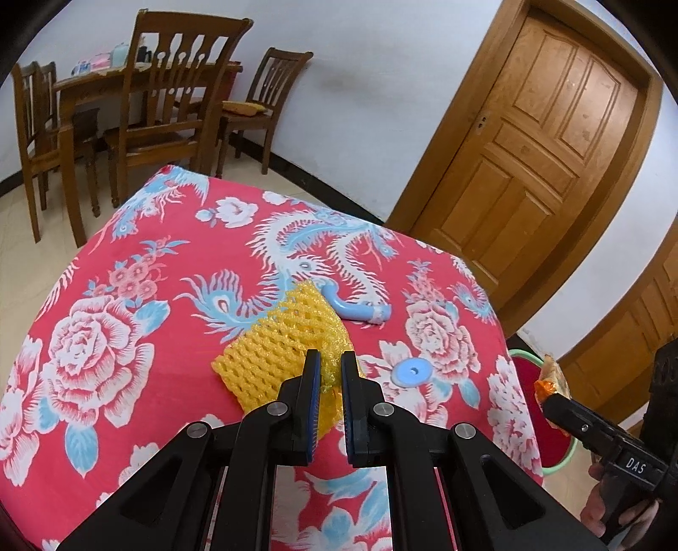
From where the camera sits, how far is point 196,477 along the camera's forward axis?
4.5 centimetres

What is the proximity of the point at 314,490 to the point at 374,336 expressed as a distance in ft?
0.521

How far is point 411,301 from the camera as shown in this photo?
32.2 centimetres

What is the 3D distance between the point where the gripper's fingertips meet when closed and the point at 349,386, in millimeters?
42

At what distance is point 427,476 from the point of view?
0.047 meters

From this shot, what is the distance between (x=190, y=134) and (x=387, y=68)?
1059mm

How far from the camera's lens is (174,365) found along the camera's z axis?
0.164 metres

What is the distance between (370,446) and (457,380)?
0.233 metres

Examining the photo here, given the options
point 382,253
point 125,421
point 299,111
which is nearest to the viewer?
point 125,421

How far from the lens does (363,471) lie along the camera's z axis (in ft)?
0.523

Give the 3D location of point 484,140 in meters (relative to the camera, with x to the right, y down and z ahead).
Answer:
(0.863, -0.852, 1.123)

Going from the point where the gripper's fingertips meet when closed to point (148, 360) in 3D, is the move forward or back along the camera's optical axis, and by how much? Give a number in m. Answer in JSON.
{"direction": "forward", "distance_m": 0.026}

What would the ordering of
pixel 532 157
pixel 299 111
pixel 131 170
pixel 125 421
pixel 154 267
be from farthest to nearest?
pixel 299 111, pixel 532 157, pixel 131 170, pixel 154 267, pixel 125 421

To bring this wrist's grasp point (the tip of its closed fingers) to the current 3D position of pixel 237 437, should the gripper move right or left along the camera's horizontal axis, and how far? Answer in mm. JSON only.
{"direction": "left", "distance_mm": 26}

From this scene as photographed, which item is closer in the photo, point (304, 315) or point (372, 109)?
point (304, 315)

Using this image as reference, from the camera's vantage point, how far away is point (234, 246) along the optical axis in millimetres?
274

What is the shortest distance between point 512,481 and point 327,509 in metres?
0.143

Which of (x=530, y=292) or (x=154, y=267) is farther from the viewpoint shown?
(x=530, y=292)

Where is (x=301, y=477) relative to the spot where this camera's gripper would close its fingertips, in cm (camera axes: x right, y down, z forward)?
(-2.1, 9.2, 1.3)

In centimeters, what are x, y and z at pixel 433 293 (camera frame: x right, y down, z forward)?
(14.2, 0.5, 35.2)

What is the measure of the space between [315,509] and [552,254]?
1592mm

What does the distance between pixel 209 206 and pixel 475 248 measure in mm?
1524

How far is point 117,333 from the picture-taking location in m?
0.156

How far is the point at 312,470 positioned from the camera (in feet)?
0.491

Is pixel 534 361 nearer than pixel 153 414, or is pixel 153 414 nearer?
pixel 153 414

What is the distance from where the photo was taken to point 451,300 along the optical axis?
1.180 ft

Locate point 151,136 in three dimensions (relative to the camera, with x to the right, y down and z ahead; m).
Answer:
(-0.659, -0.561, 0.655)
